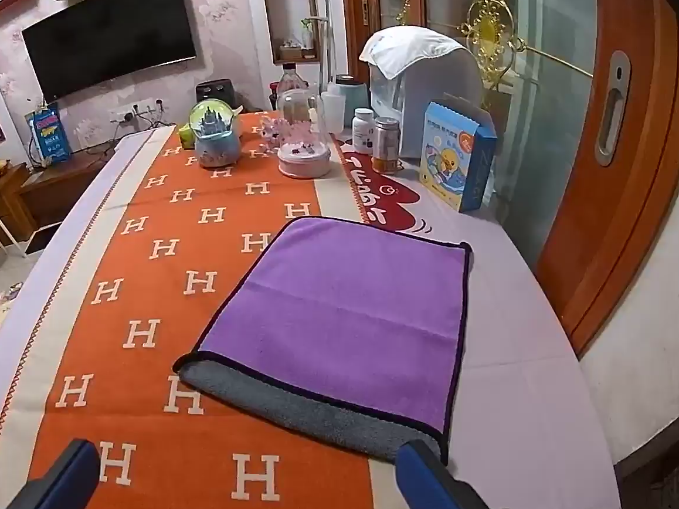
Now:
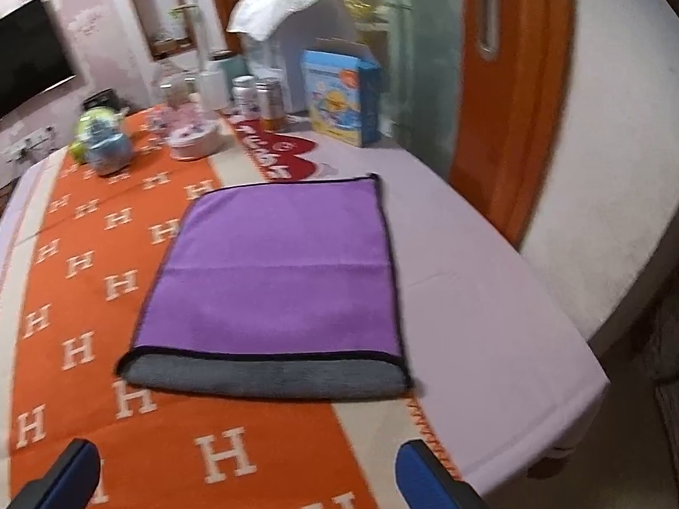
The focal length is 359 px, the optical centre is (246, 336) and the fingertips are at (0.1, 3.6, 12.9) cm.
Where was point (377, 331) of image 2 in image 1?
[430, 404]
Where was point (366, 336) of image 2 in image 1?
[418, 406]
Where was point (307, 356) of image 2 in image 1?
[360, 408]
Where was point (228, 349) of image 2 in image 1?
[288, 379]
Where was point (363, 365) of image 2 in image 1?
[408, 432]
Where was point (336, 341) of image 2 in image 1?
[390, 402]
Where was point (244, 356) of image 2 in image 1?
[302, 390]
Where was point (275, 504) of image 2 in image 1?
out of view
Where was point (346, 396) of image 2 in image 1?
[384, 456]
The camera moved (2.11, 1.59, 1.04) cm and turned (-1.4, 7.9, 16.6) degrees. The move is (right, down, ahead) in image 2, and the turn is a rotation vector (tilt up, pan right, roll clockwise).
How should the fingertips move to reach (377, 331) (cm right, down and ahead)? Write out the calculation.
Match in image 1: (430, 404)
Lens distortion: too large to triangulate
Depth ≈ 35.0 cm
Right of the camera ≈ 13.4 cm
Down from the camera ≈ -0.5 cm
From the fingertips = (right, down, depth) - fingertips = (13.4, -0.5, 35.0) - (0.1, 3.6, 12.9) = (13.3, -4.1, 22.1) cm
Between the fingers? no
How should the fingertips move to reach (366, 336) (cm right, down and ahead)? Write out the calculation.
Match in image 1: (418, 406)
Lens distortion: too large to triangulate
Depth ≈ 34.9 cm
Right of the camera ≈ 12.0 cm
Down from the camera ≈ 0.0 cm
From the fingertips = (right, down, depth) - fingertips = (12.0, 0.0, 34.9) - (0.1, 3.6, 12.9) = (11.9, -3.6, 22.0) cm
Between the fingers? no
